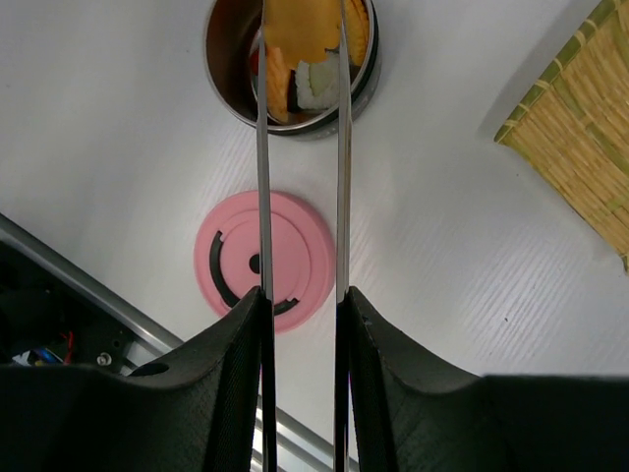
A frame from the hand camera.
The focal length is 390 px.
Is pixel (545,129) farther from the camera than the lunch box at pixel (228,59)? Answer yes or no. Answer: no
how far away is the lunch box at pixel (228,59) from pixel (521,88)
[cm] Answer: Roughly 21.4 cm in a straight line.
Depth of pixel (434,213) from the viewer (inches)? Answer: About 11.7 in from the camera.
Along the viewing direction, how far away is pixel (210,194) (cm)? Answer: Roughly 34.3 cm.
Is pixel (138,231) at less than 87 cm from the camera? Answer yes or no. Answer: yes
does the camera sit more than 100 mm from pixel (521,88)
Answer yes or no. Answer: yes
